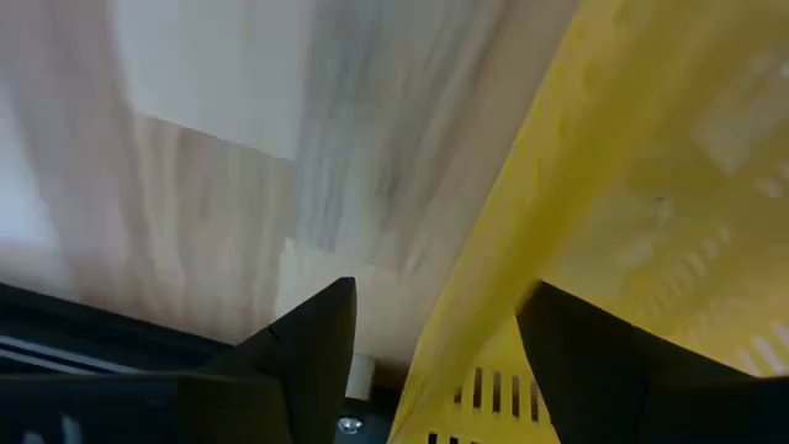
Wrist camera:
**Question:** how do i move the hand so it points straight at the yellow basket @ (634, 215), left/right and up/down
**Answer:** 5.1 cm to the right / 2.3 cm up.

